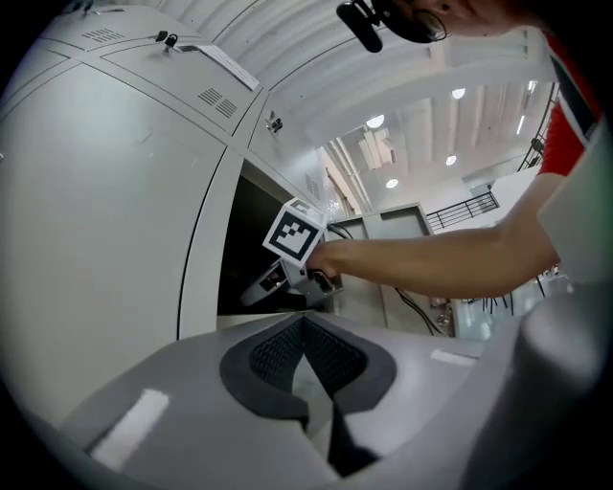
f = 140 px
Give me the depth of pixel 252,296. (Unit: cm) The camera is 23.4 cm from pixel 252,296.
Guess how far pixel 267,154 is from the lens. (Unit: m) 0.247 m from the camera.
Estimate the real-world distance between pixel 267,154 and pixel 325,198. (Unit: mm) Roughly 244 mm in a straight line.
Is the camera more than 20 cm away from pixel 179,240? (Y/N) N
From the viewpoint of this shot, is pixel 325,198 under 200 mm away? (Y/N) N
